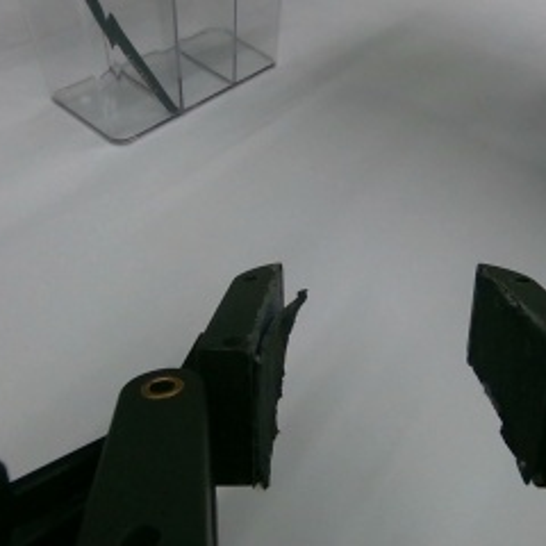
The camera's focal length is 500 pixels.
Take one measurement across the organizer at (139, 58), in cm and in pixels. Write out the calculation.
Physical size ~ 12.1 cm
Edge pixels: (44, 71), (262, 71)
Size in pixels = 262 - 44 = 218 px
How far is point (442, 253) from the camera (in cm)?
24.8
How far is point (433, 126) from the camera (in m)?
0.312
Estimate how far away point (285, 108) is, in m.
0.297
